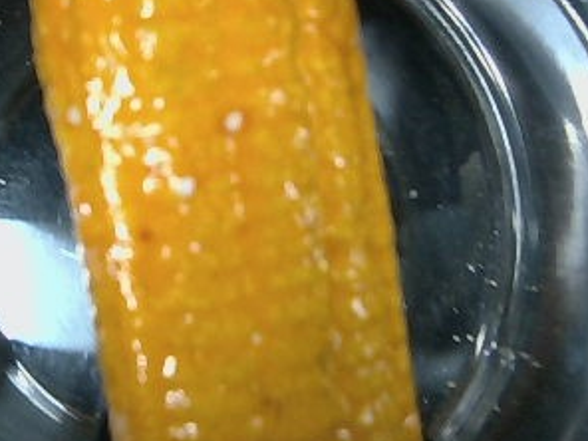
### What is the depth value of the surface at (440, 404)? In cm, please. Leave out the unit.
26.8

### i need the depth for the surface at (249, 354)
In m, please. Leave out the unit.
0.116

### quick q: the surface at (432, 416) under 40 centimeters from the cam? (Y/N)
Y

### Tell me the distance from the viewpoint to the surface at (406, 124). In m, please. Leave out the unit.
0.266

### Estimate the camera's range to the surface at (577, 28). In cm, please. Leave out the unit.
20.9

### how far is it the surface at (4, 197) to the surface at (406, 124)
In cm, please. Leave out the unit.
11.8

